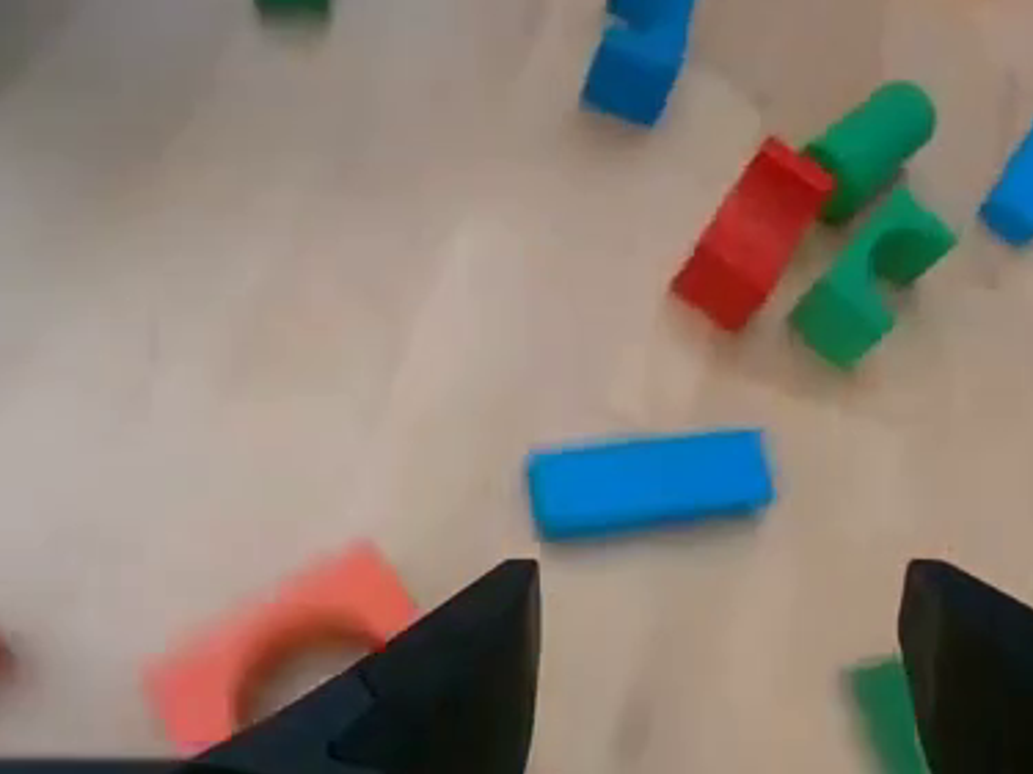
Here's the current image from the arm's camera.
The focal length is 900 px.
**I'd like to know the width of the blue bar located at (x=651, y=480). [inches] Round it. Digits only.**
1

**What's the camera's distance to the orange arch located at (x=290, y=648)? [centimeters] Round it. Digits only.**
22

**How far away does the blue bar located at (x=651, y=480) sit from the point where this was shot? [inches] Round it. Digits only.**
11

